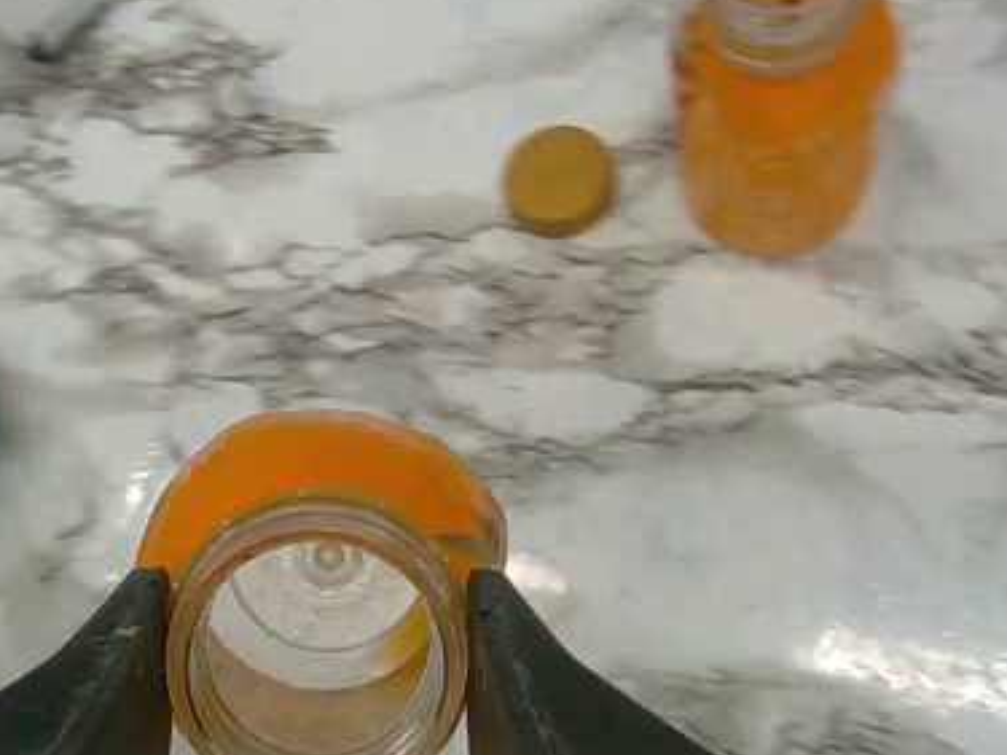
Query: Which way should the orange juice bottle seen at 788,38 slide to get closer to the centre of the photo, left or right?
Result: Left
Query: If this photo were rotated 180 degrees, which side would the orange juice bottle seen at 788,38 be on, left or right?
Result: Left
